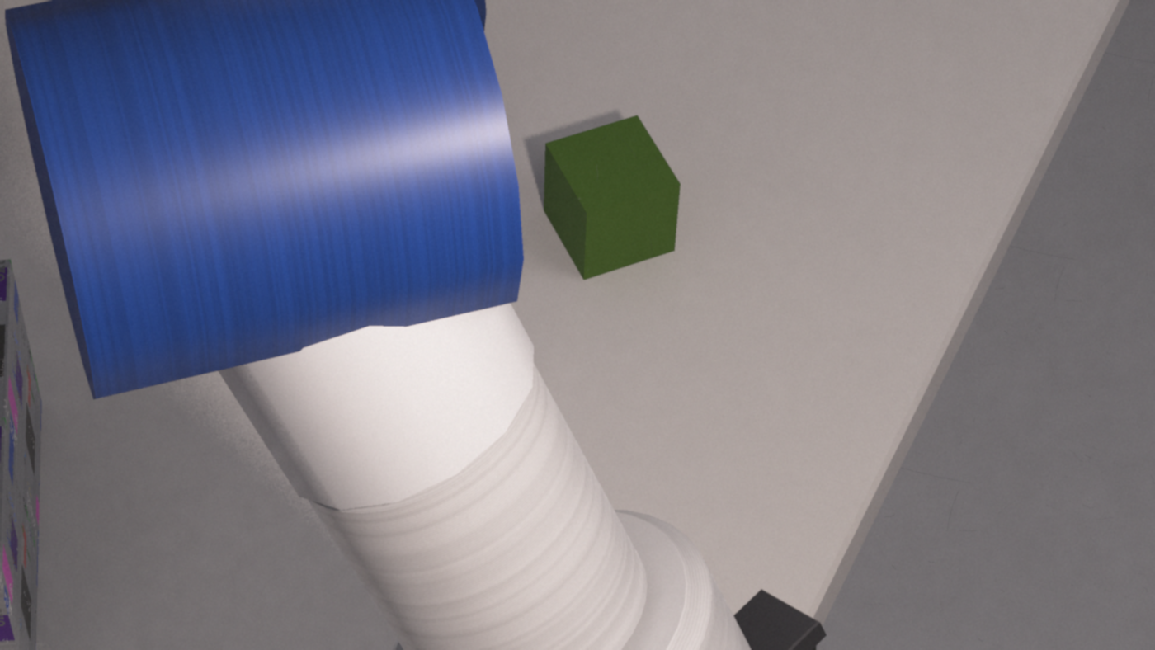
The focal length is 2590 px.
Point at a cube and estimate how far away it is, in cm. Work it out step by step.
Location: (610, 196)
Endpoints: (590, 129), (633, 263)
Span in the image = sqrt((633 - 590)**2 + (263 - 129)**2) = 141 px
Physical span ~ 5.0 cm
Distance = focal length * physical span / span in the image = 2590 * 5.0 / 141 = 91.8 cm
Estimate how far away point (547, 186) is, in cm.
92.9
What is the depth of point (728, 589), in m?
0.842
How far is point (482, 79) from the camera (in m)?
0.496
